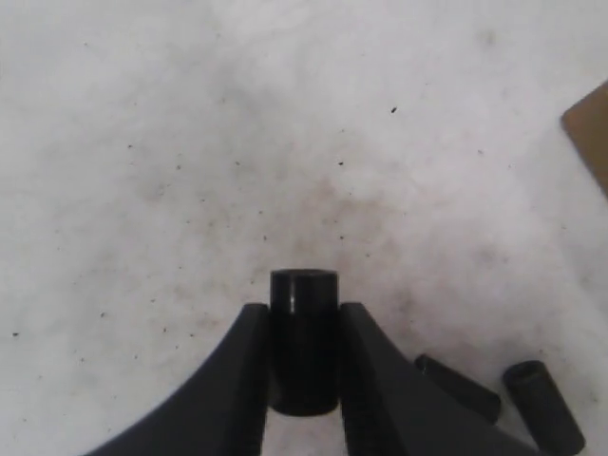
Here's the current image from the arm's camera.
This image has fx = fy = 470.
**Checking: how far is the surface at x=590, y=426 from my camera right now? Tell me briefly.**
19.5 cm.

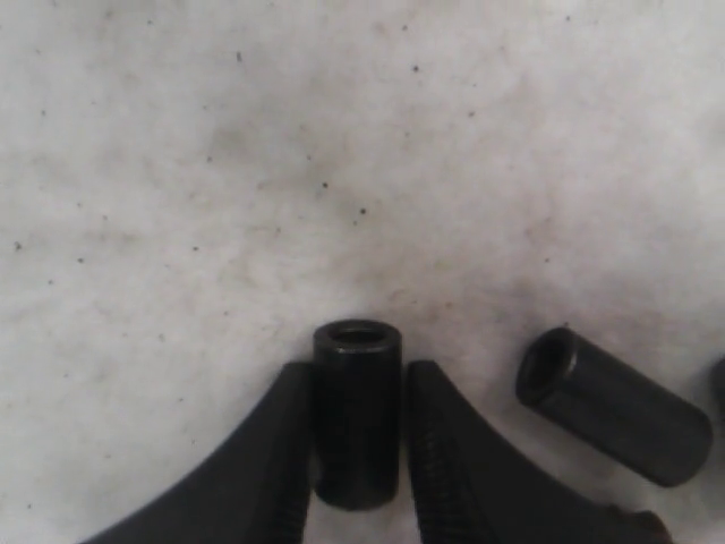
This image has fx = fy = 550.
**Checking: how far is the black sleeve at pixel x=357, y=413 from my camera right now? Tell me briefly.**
10.5 cm.

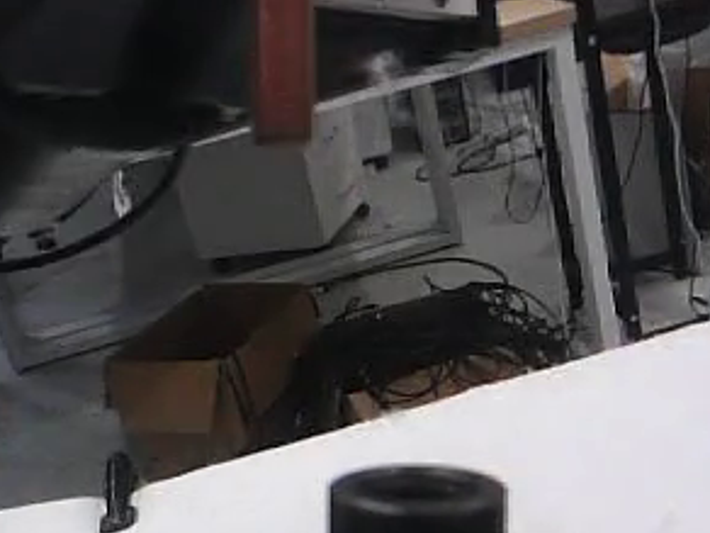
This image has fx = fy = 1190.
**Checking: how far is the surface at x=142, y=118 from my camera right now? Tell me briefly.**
22.0 cm.

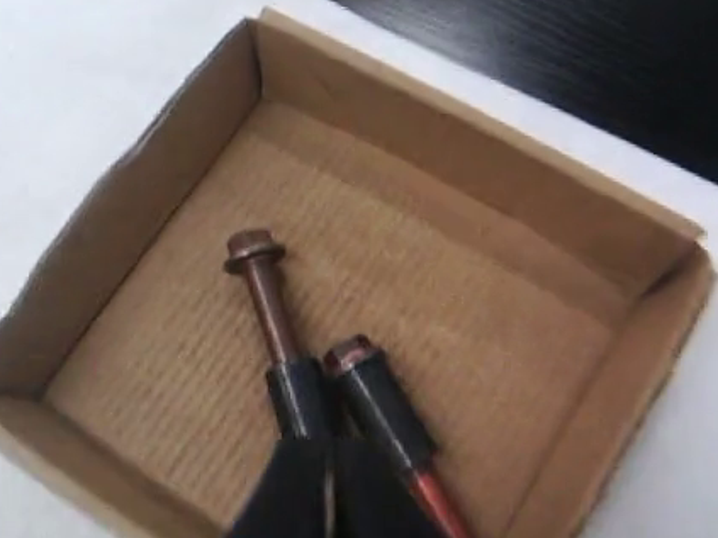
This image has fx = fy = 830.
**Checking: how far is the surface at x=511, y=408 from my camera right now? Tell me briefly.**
28.1 cm.

